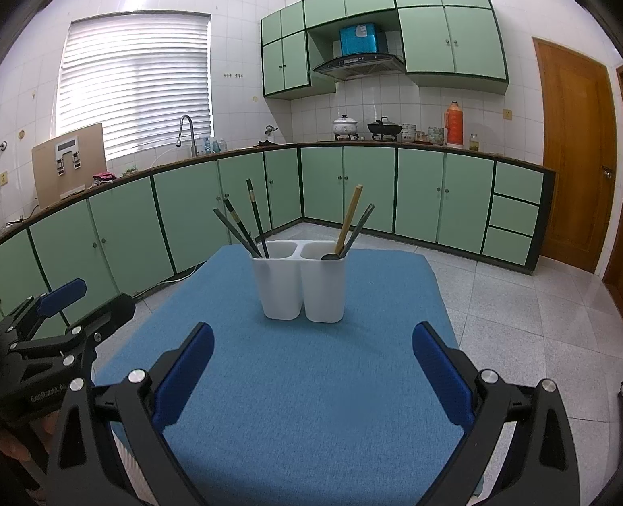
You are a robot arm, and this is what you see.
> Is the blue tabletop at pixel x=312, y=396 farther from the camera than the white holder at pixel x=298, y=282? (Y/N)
N
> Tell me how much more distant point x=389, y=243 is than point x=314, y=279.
150.3 cm
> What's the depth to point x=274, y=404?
26.7 cm
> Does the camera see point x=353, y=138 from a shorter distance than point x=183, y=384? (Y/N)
N
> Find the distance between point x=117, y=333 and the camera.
100.7 cm
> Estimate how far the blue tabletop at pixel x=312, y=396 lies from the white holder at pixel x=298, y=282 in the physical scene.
17.6 cm
